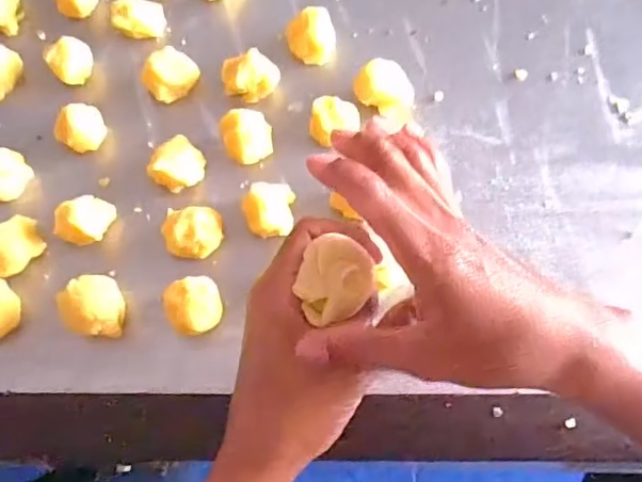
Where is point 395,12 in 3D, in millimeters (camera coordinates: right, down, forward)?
(54, -167, 435)

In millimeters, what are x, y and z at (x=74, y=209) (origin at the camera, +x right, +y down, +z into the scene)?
(-149, -19, 360)

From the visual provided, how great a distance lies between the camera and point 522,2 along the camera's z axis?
1.402 feet

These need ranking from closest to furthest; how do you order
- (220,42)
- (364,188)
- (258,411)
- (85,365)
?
(364,188) < (258,411) < (85,365) < (220,42)

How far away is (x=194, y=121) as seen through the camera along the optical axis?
0.415 m

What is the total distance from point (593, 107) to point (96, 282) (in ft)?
1.108

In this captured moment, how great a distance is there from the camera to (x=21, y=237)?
0.361 meters

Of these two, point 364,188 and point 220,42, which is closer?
point 364,188

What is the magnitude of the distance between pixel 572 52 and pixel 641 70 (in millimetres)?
47

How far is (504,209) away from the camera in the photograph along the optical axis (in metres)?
0.374

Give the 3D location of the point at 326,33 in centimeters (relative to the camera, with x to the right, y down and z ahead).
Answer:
(0.4, -14.3, 41.2)

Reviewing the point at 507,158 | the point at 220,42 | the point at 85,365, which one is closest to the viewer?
the point at 85,365

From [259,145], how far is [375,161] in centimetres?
16.1

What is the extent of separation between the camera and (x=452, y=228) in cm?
24.3

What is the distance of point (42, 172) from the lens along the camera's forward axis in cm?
40.3

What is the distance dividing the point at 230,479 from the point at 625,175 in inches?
11.86

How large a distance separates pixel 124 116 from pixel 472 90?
240mm

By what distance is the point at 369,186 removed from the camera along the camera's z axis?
8.98 inches

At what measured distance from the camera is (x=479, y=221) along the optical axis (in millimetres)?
371

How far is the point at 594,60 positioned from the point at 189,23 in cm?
28.7

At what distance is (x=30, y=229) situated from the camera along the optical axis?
36.9 cm

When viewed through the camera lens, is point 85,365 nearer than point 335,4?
Yes

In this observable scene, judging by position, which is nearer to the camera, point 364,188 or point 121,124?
point 364,188
